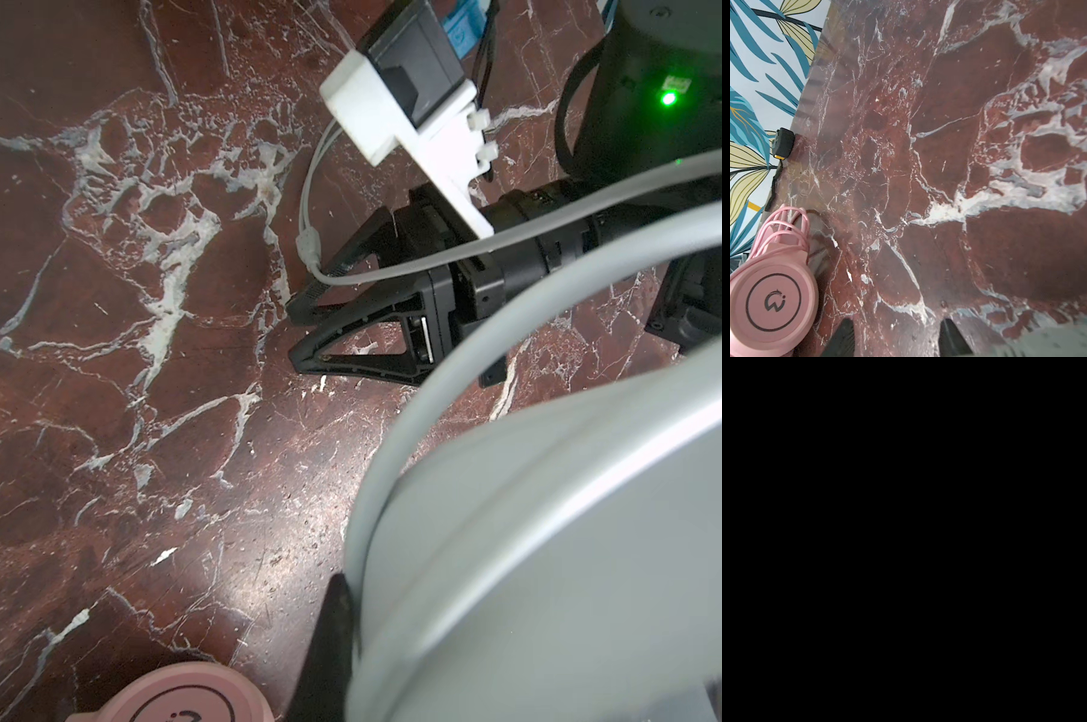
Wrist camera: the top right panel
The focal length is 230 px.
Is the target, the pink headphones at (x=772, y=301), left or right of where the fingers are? Confirmed: left.
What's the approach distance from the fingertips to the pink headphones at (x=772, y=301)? 10.6 cm forward.
